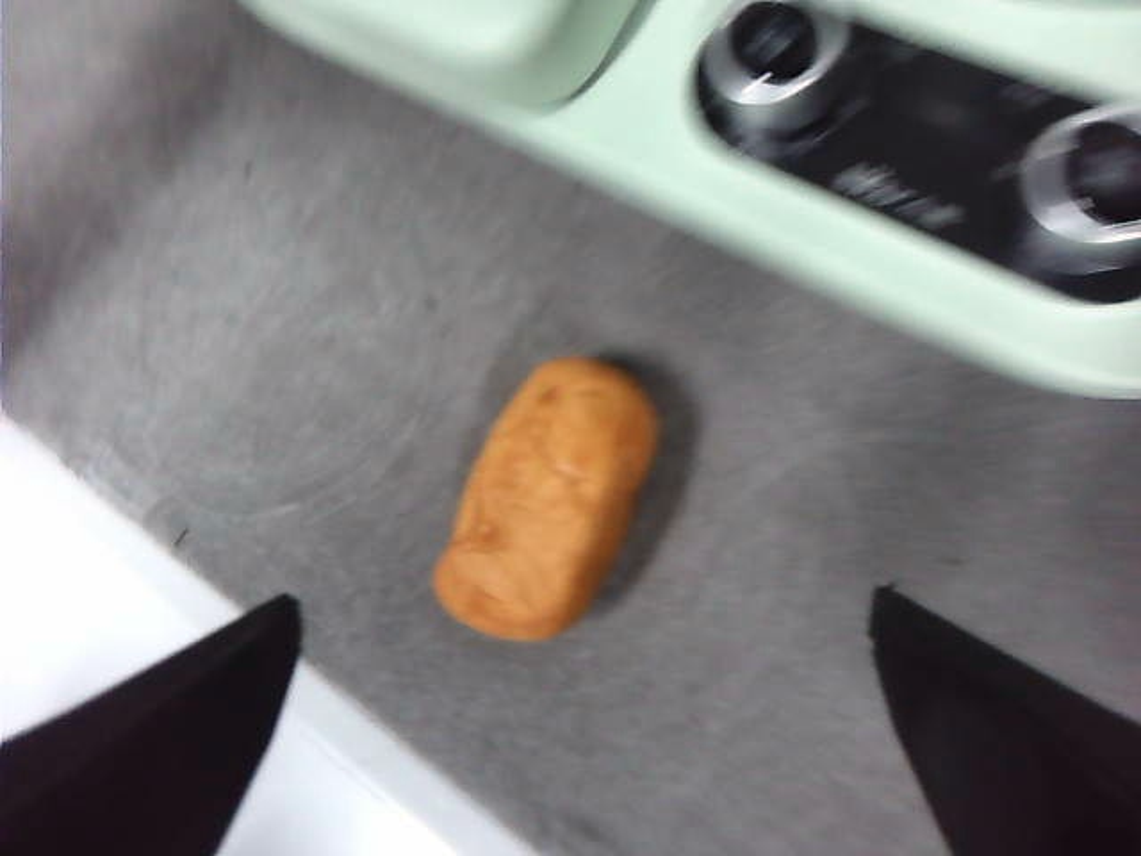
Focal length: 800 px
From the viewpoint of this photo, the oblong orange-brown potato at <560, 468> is 0.236 m away.
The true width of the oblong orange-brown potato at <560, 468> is 0.051 m.
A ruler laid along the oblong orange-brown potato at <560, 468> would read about 0.089 m.
